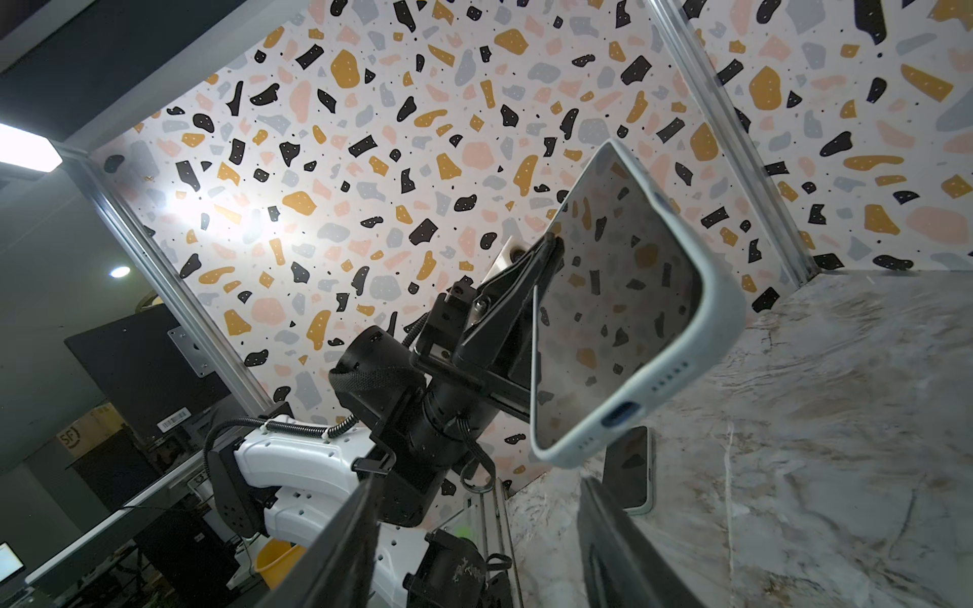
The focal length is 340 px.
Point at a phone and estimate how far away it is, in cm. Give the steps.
Pixel: (633, 484)
Edge pixels: (603, 470), (653, 470)
Size in pixels = 653 − 603 = 50 px
Real size ≈ 7.3 cm
Distance = focal length × real size / size in pixels = 340 × 7.3 / 50 = 49.6 cm
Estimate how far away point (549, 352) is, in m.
0.136
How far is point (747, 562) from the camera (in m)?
0.335
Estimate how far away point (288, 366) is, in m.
0.678
